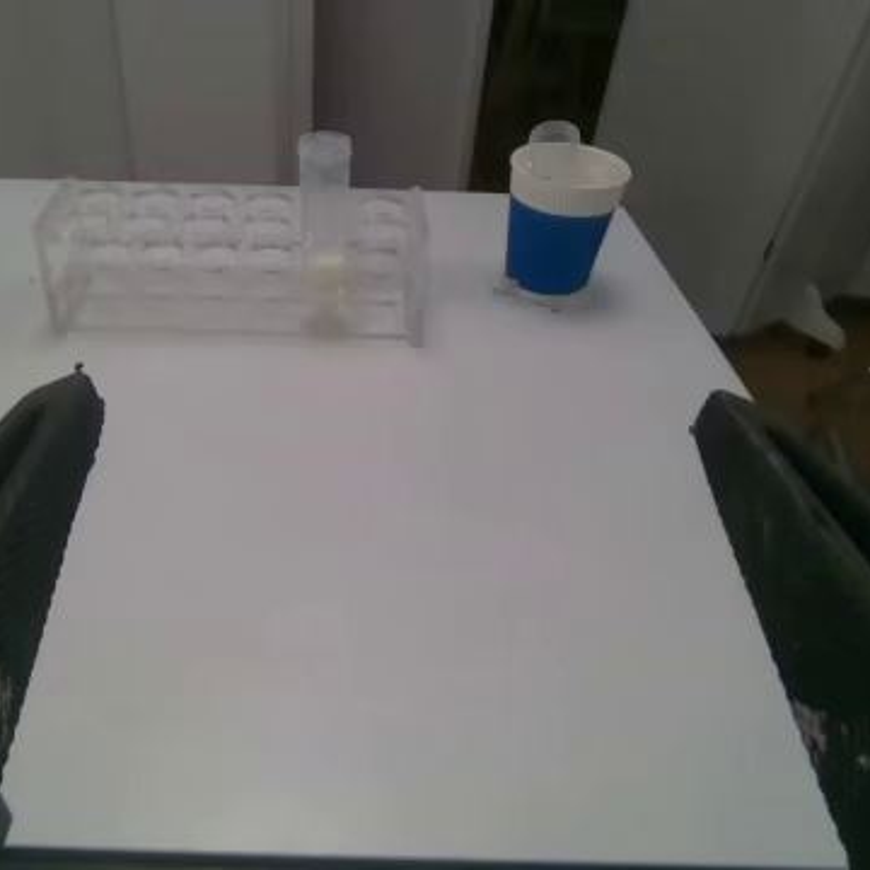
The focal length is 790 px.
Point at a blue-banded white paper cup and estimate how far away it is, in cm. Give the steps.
Location: (566, 172)
Endpoints: (521, 289), (580, 143)
Size in the image = sqrt((580 - 521)^2 + (289 - 143)^2) = 157 px
Actual size: about 10.0 cm
Depth = focal length * actual size / size in the image = 790 * 10.0 / 157 = 50.3 cm
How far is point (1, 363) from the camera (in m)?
0.478
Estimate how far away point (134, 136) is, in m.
1.371
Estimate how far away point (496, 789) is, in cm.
28.5
